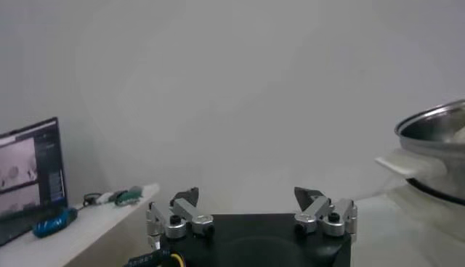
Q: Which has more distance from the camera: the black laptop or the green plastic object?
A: Of the green plastic object and the black laptop, the camera is farther from the black laptop.
